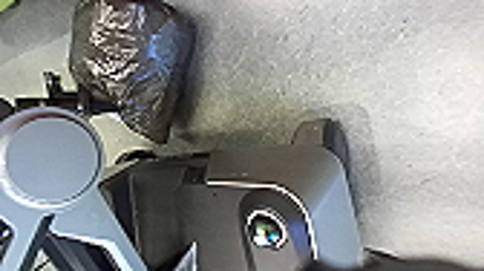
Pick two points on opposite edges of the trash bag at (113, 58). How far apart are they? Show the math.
Actual size ≈ 22.8 cm
Endpoints: (74, 48), (180, 77)
Size in pixels = √((180 − 74)² + (77 − 48)²) = 110 px
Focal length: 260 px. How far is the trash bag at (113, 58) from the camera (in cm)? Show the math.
Distance = focal length × actual size ÷ size in pixels = 260 × 22.8 ÷ 110 = 53.9 cm
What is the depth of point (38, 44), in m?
1.01
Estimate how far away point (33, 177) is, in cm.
25.5
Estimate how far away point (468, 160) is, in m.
0.43
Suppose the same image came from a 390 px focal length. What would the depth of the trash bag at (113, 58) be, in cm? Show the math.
Distance = focal length × actual size ÷ size in pixels = 390 × 22.8 ÷ 110 = 80.8 cm
